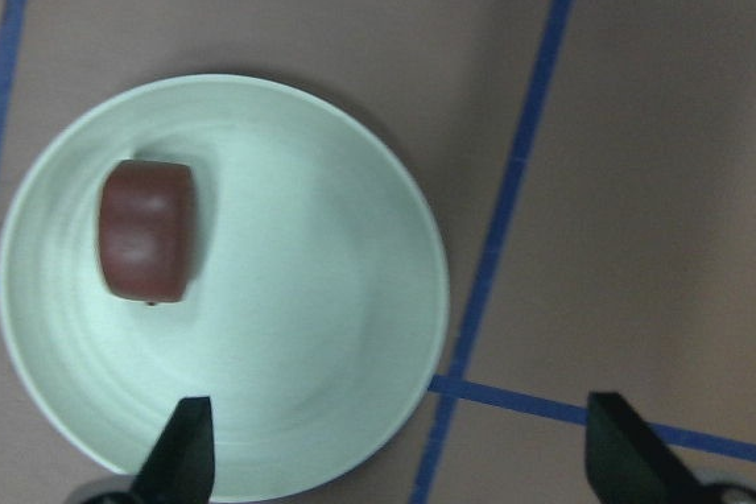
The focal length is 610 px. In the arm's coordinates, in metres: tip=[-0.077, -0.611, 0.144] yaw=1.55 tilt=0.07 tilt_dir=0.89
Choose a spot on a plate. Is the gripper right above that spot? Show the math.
Plate: at (308, 325)
Where the gripper would land: (357, 265)
Gap right in the image ≈ -0.024 m
Gap up in the image ≈ -0.030 m
Image right, in the arm's axes = (cos(yaw), sin(yaw)) = (cos(1.55), sin(1.55)) = (0.021, 1.000)
Image up, in the arm's axes = (-sin(yaw), cos(yaw)) = (-1.000, 0.021)
Move = gap right × image right + gap up × image up = -0.024 × (0.021, 1.000) + (-0.030) × (-1.000, 0.021) = (0.029, -0.025) m
Target = tip + move = (-0.077, -0.611) + (0.029, -0.025) = (-0.048, -0.636) m
Length of the move = √(0.029² + (-0.025)²) = 0.038 m
Lined up (within 0.02 m)? 0.038 ≥ 0.02, so no
